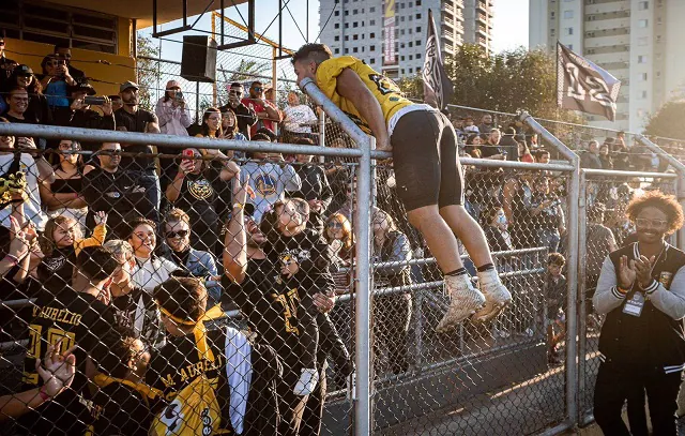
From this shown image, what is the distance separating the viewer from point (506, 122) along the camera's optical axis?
579 inches

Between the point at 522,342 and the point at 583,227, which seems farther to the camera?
the point at 522,342

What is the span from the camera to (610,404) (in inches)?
187

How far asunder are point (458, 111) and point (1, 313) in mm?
10738

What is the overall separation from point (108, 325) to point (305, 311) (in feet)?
4.90

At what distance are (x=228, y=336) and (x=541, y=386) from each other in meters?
3.83

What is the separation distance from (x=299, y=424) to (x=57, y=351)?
188 centimetres

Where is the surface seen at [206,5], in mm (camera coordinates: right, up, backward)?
(-2748, 4267, -13219)

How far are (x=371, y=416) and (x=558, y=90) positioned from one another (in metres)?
6.21

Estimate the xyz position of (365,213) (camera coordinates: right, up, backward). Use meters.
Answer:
(0.12, 0.02, -3.33)

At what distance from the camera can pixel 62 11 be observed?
41.0 ft

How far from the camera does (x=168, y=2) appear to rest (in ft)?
42.3

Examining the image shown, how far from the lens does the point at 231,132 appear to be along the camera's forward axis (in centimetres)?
858

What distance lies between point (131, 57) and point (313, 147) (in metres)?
10.1

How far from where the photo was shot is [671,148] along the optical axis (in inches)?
766

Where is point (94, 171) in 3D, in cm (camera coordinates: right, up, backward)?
(-209, 39, -554)

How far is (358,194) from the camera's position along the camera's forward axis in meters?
3.36

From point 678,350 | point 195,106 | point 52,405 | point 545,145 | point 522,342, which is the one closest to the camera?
point 52,405

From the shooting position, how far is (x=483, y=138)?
42.5ft

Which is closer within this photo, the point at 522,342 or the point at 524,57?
the point at 522,342

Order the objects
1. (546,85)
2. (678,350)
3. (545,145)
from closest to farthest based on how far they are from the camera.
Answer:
(678,350)
(545,145)
(546,85)

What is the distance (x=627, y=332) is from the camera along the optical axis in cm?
481

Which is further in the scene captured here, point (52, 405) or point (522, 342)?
point (522, 342)
